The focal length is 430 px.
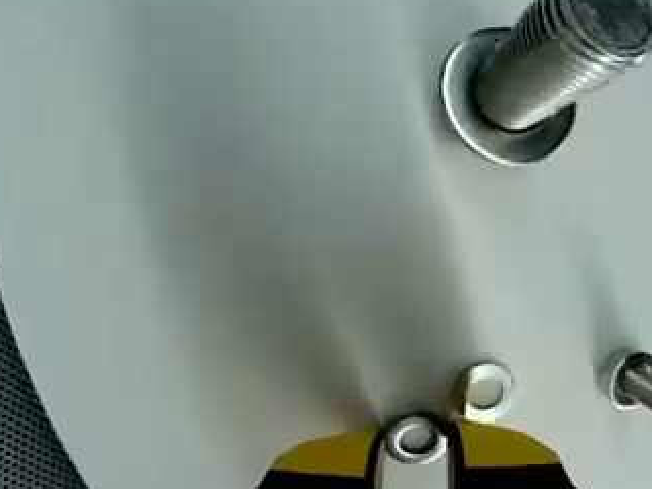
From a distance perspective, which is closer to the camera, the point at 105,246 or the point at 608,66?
the point at 608,66

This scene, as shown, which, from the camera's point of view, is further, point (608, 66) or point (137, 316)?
point (137, 316)

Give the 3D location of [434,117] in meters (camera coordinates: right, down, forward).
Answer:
(0.030, -0.036, 0.115)

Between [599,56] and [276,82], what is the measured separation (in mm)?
90

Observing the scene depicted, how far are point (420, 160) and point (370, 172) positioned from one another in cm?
1.4

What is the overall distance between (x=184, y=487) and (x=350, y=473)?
3.37 inches

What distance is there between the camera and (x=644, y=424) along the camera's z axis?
11.4 centimetres

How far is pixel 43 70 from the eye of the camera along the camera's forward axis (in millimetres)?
128

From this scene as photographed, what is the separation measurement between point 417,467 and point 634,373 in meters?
0.075

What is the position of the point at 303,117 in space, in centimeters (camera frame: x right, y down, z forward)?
(-0.7, -3.6, 11.9)

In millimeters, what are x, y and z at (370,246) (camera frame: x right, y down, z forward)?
(12, 1, 120)

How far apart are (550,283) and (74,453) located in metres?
0.185

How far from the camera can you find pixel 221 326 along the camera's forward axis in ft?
0.414

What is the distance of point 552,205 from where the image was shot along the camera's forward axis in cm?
11.3

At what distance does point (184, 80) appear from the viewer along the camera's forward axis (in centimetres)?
12.2

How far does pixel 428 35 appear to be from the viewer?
0.372ft

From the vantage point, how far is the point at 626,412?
11.4cm

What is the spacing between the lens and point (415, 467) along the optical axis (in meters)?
0.123

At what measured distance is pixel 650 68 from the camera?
10.5cm

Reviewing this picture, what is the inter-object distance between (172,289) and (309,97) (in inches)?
2.75
